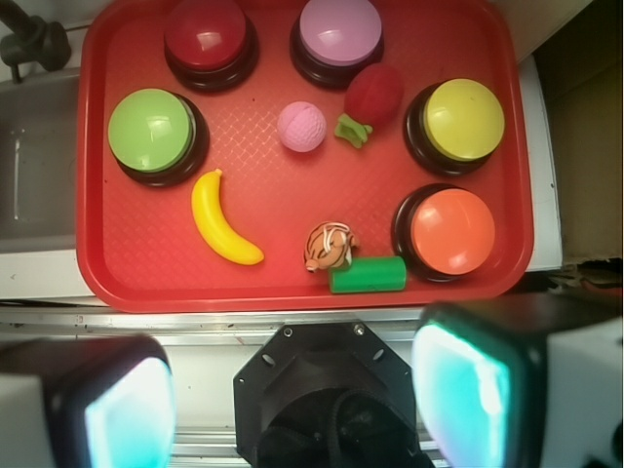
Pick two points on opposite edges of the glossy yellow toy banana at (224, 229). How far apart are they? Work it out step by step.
Actual size ≈ 8.3 cm
Opposite edges: (199, 178), (242, 265)
Size in pixels = sqrt((242 - 199)^2 + (265 - 178)^2) = 97 px
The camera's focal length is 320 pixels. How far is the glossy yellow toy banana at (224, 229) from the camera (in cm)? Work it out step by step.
Depth = focal length * actual size / size in pixels = 320 * 8.3 / 97 = 27.4 cm
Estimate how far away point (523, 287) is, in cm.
30.7
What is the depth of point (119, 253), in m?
0.291
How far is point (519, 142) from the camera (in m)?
0.293
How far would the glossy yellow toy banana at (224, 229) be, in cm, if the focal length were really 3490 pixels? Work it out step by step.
Depth = focal length * actual size / size in pixels = 3490 * 8.3 / 97 = 298.6 cm
